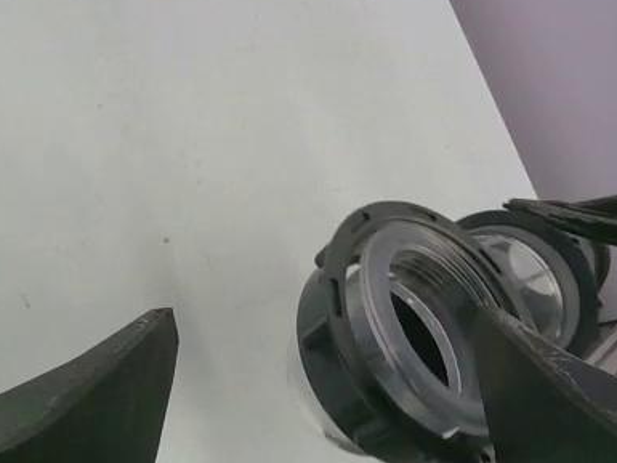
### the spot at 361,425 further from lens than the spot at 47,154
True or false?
false

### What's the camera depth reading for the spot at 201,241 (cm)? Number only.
46.5

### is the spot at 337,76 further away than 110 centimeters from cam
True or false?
false

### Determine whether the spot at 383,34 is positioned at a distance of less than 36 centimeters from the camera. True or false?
false

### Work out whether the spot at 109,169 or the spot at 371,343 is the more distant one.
spot at 109,169

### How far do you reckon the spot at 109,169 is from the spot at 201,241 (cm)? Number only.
8.1

